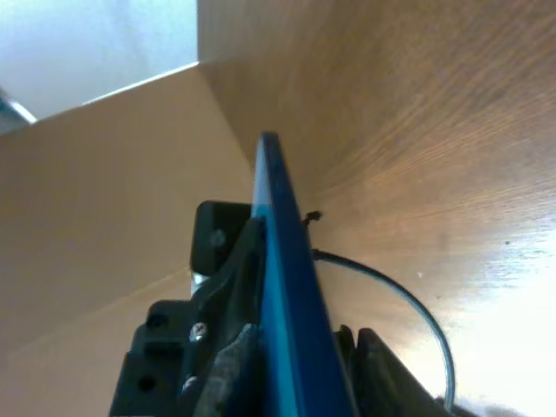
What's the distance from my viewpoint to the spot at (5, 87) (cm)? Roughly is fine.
68
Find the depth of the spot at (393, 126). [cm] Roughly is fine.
33
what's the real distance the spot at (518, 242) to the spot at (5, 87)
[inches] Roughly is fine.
32
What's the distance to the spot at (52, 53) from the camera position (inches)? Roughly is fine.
26
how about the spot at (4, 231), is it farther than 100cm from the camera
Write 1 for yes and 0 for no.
0
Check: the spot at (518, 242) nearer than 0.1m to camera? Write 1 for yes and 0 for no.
0
